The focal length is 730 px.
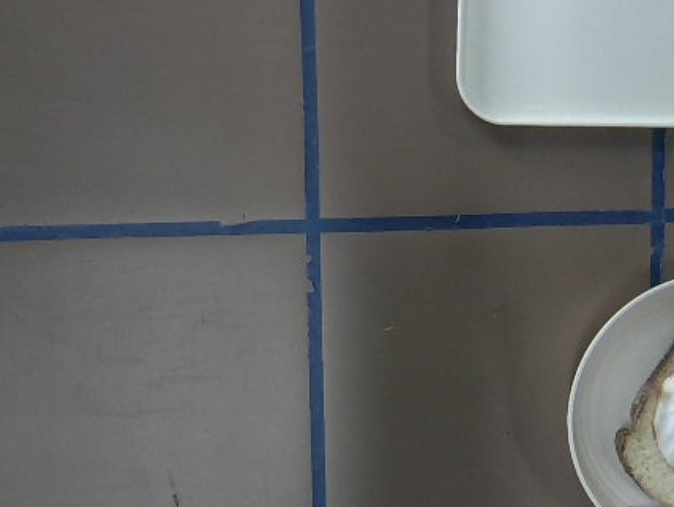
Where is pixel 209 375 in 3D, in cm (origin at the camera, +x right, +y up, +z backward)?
(-9.0, -8.6, -51.5)

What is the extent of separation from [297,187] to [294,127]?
0.04m

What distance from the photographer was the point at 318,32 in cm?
50.0

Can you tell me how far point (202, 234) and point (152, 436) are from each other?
14.8cm

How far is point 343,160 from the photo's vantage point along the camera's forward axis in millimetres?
506

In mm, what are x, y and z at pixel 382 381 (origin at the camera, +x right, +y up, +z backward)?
(32, -91, -516)

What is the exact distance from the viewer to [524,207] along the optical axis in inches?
20.04

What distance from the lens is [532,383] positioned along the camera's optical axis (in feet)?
1.70

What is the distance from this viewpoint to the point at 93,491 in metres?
0.52

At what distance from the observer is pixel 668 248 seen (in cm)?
51.2

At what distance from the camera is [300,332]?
514mm

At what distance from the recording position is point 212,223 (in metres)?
0.51

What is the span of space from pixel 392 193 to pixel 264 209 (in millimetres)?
89

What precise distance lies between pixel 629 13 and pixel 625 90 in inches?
2.04

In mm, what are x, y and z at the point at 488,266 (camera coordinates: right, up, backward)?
(106, -9, -512)

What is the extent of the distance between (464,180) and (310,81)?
126mm

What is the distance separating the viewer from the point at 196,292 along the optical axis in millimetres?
511

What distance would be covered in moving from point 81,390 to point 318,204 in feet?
0.70
